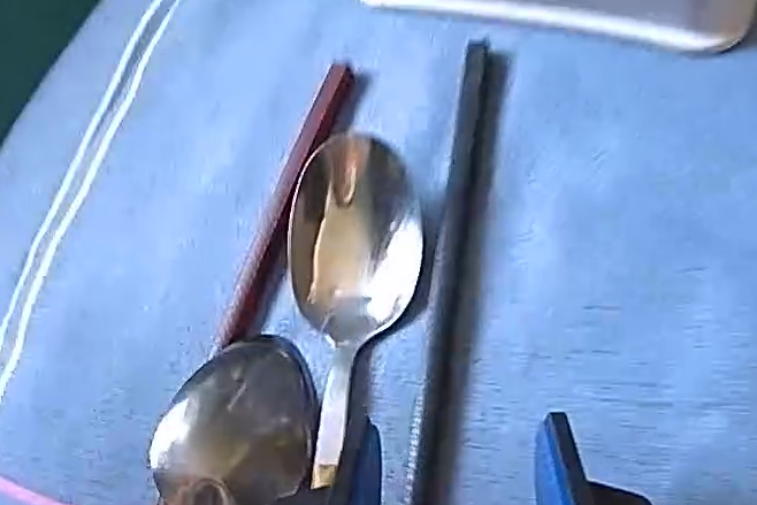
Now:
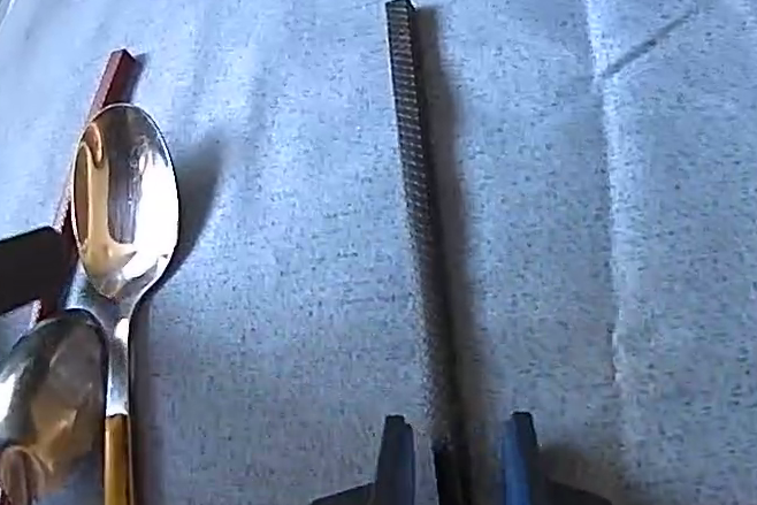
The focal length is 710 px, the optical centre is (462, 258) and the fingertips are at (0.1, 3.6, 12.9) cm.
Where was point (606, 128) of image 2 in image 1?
out of view
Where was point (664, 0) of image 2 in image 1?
out of view
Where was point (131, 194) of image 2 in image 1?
[373, 236]
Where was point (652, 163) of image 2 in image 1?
out of view
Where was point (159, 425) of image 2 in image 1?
[374, 483]
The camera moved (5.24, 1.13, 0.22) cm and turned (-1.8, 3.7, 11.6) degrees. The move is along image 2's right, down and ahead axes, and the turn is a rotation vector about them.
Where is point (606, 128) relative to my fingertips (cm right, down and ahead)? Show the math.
In image 1: out of view, so can't triangulate
Estimated depth ≈ 15.8 cm
Right of the camera = (x − centre x) × depth ÷ focal length = (606 − 462) × 15.8 ÷ 710 = 3.2 cm
Down from the camera = (y − centre y) × depth ÷ focal length = (128 − 258) × 15.8 ÷ 710 = -2.9 cm
From the fingertips = (right, down, depth) − fingertips = (3.2, -2.9, 15.8) − (0.1, 3.6, 12.9) = (3.1, -6.5, 2.9) cm
Between the fingers? no
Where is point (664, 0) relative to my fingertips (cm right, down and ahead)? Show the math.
In image 1: out of view, so can't triangulate
Estimated depth ≈ 16.8 cm
Right of the camera ≈ 5.2 cm
Down from the camera ≈ -6.6 cm
From the fingertips = (right, down, depth) − fingertips = (5.2, -6.6, 16.8) − (0.1, 3.6, 12.9) = (5.1, -10.2, 3.9) cm
Between the fingers? no
